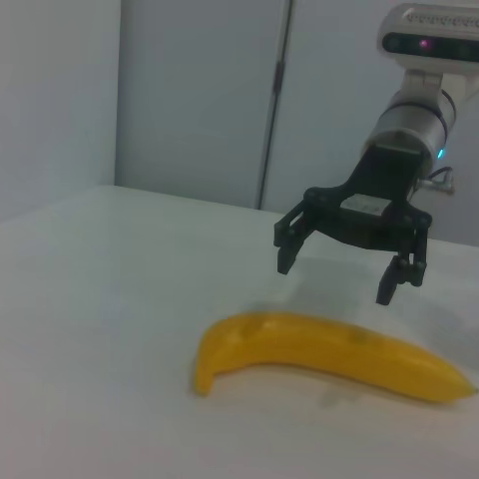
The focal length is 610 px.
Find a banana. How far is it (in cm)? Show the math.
Location: (323, 353)
Edges: (196, 352), (445, 360)
Span in pixels = √((445 - 196)² + (360 - 352)²) = 249 px
Actual span ≈ 17.4 cm
Distance from the camera = focal length × actual span / span in pixels = 610 × 17.4 / 249 = 42.6 cm
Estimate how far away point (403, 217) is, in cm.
44.6
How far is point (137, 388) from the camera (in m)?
0.414
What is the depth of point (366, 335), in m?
0.451
